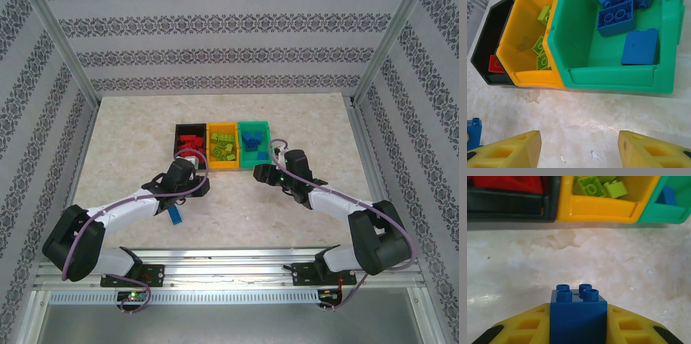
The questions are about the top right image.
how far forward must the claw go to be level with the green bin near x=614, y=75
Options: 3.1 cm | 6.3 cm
6.3 cm

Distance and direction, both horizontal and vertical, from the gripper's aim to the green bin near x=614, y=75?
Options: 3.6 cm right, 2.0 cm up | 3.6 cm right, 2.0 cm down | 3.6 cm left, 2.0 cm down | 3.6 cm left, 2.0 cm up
3.6 cm right, 2.0 cm up

